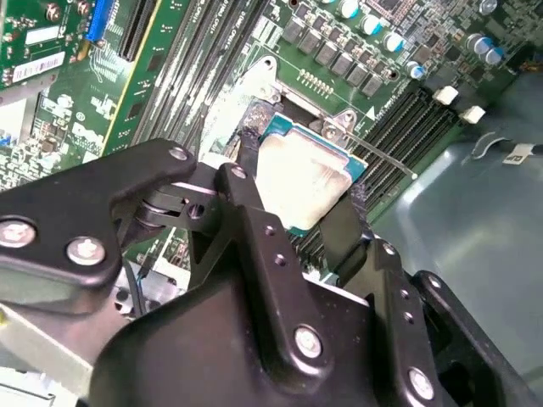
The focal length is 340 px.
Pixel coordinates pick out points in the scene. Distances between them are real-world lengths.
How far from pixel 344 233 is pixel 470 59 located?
124 mm

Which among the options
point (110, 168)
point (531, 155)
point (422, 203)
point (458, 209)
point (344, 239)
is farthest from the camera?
point (422, 203)

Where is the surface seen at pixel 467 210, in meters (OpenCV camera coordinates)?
(0.103, 0.005, 0.175)

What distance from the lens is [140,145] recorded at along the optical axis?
9.7 centimetres

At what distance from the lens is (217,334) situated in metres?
0.06

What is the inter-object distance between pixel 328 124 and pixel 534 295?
125 mm

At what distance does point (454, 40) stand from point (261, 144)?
0.401 feet

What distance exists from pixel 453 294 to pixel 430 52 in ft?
0.43

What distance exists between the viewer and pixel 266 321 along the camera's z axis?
63 mm

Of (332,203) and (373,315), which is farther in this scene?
(332,203)

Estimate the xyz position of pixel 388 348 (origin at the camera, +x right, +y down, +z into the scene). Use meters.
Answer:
(0.025, 0.032, 0.072)

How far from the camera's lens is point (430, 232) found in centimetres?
19.1

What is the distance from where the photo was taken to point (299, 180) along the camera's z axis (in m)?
0.14

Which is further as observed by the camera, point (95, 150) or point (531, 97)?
point (95, 150)

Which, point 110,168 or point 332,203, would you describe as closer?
point 110,168

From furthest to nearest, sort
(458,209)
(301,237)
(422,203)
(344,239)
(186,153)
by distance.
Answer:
1. (301,237)
2. (422,203)
3. (458,209)
4. (344,239)
5. (186,153)

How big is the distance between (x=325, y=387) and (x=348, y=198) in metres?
0.09

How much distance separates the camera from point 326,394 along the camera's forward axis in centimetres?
6.1

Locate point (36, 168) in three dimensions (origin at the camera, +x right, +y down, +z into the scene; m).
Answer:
(-0.160, -0.023, 0.228)

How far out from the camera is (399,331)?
0.08 m

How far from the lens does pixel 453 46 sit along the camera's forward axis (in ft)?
0.57

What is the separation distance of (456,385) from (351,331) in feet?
0.12

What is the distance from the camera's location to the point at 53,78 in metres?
0.17
